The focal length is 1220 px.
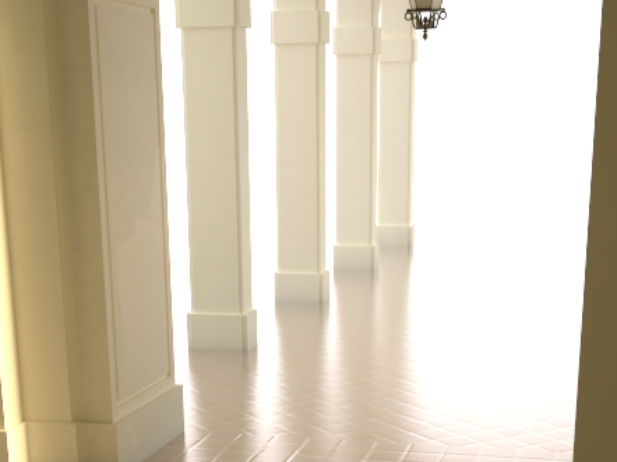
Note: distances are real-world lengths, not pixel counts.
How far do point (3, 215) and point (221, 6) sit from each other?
560 centimetres

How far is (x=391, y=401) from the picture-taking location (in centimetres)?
1184

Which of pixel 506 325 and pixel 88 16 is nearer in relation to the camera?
pixel 88 16

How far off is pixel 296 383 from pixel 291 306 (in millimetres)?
5240

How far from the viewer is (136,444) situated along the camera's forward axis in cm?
964

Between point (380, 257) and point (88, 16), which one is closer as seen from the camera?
point (88, 16)

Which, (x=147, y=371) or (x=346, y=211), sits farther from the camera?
(x=346, y=211)

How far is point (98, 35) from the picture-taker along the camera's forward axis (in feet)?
30.2

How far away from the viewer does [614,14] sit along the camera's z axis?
386cm

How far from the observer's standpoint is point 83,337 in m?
9.31

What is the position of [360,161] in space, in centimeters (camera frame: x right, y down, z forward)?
(89, -114, 2180)

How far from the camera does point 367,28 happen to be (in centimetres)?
2155

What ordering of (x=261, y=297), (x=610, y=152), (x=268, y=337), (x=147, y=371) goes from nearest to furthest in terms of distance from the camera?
(x=610, y=152), (x=147, y=371), (x=268, y=337), (x=261, y=297)

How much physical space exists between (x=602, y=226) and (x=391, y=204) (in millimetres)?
21732

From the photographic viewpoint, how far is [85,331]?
9.30 meters

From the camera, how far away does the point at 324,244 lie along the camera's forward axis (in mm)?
18419

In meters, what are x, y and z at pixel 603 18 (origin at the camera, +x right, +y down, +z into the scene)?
(0.87, -0.60, 3.87)

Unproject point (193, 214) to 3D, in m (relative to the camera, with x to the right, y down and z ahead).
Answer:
(-1.33, -0.17, 14.51)

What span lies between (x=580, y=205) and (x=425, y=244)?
37.5ft

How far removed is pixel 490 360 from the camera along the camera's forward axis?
13798 millimetres

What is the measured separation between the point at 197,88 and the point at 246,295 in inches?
92.7

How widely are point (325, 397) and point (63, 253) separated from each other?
3723mm

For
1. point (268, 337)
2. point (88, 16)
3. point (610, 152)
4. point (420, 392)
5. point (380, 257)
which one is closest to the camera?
point (610, 152)
